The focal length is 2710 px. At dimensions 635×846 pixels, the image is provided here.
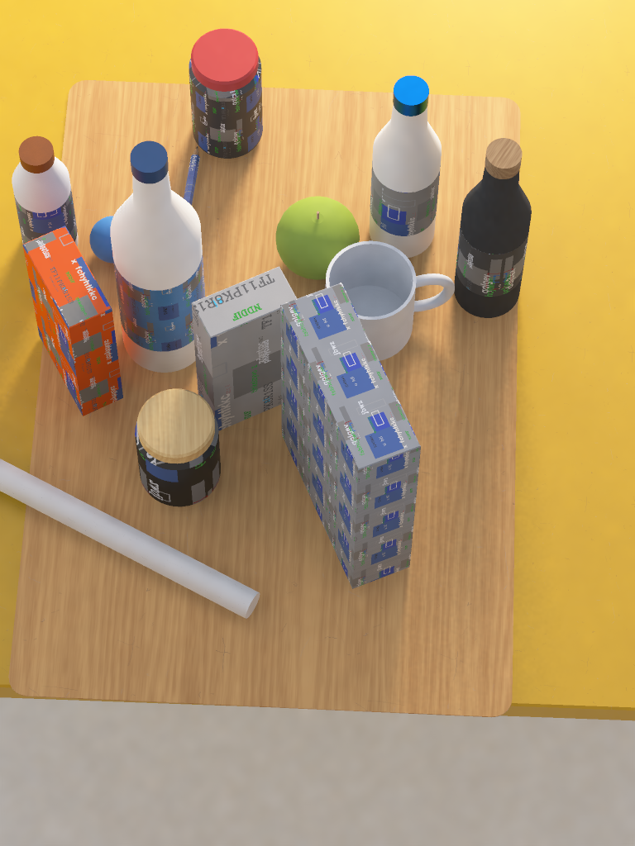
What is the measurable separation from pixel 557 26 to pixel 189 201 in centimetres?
40.1

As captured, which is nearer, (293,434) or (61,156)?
(293,434)

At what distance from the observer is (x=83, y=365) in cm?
231.6

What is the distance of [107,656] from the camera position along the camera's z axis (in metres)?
2.295

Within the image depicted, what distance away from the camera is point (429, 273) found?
2.385 m

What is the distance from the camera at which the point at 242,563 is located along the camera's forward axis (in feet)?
7.657

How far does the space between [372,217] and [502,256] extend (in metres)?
0.154

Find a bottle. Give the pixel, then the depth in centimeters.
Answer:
[42, 191], 235.9 centimeters

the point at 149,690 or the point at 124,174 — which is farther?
the point at 124,174

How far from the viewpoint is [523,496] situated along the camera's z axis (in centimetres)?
236.6

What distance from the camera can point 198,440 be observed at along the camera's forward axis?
7.464ft

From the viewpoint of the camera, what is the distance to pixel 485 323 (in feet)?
8.006

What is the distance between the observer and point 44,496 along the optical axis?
2333mm

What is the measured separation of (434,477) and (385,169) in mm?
272

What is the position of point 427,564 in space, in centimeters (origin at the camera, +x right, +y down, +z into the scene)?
(9.4, 12.2, 233.5)

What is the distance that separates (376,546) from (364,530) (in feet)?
0.145

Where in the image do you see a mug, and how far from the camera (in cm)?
(384,292), 244.9 cm

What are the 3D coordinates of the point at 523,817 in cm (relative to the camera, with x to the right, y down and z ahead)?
(24.4, 46.8, 320.9)

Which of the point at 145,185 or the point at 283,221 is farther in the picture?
the point at 283,221
